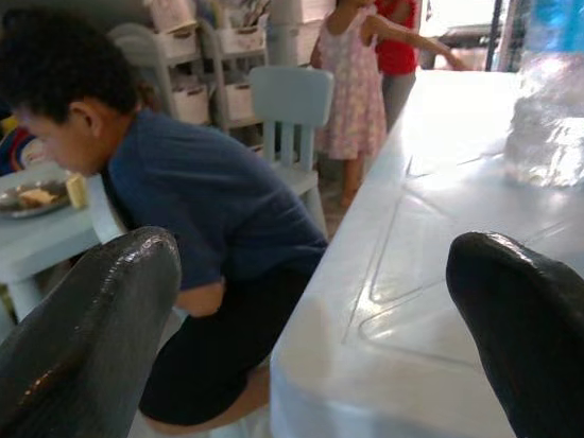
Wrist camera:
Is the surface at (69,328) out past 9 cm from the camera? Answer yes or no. no
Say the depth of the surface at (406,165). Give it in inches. Close to 14.7 in.
